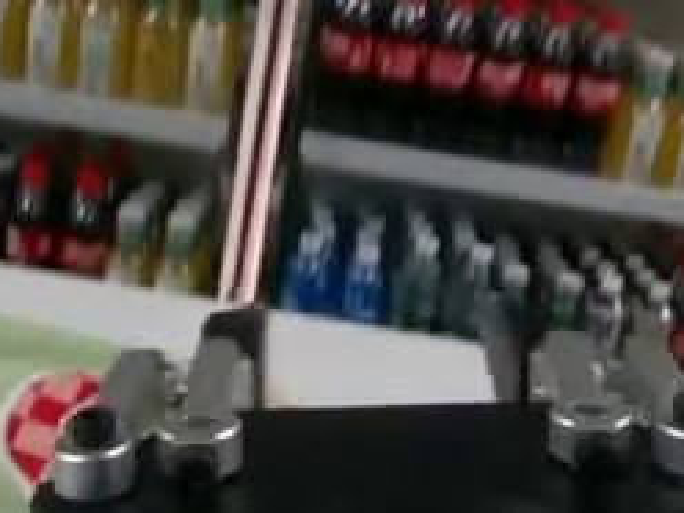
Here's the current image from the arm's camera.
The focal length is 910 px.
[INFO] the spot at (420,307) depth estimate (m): 1.30
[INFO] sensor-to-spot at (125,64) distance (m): 1.24
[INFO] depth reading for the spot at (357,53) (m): 1.22
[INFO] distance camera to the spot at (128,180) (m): 1.39
